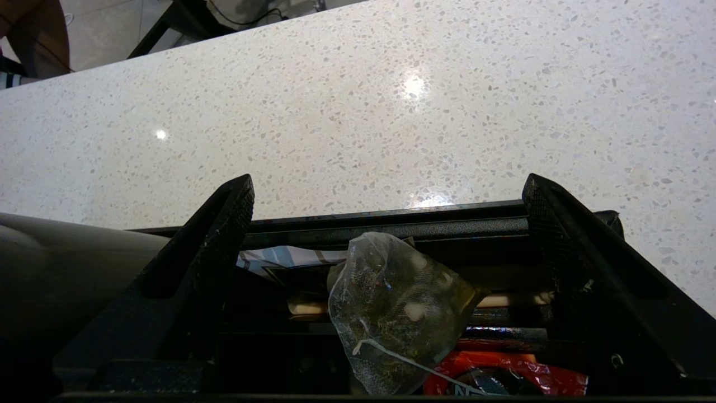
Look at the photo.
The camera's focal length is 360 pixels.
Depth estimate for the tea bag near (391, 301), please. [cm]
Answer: 11.7
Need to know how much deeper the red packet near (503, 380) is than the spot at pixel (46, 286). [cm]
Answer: 2.6
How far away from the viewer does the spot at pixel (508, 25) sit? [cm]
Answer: 25.8
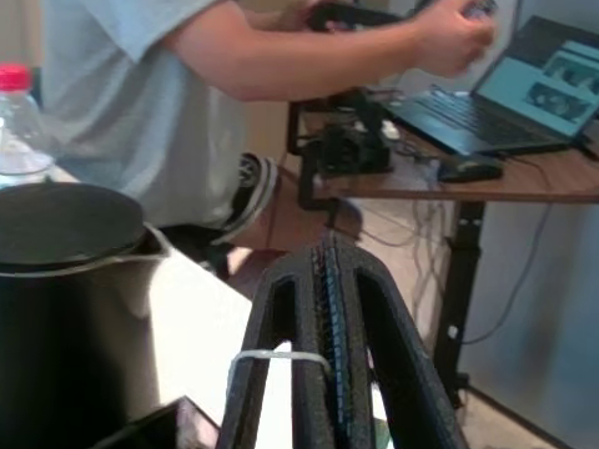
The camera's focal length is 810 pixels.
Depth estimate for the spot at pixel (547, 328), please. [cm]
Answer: 181.4
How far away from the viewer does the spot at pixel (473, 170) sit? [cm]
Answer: 126.4
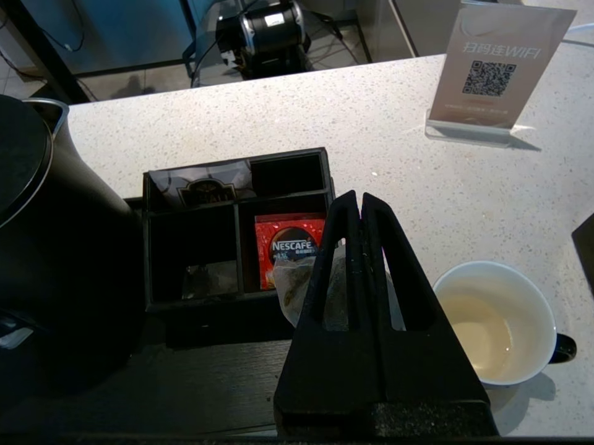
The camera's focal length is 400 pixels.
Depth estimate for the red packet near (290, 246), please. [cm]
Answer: 36.2
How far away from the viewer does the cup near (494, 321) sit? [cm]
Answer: 32.4
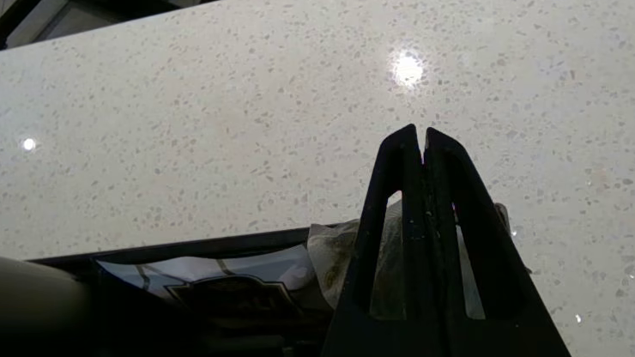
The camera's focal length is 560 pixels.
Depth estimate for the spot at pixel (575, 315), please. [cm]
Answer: 26.3
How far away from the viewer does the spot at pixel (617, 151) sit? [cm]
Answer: 28.3
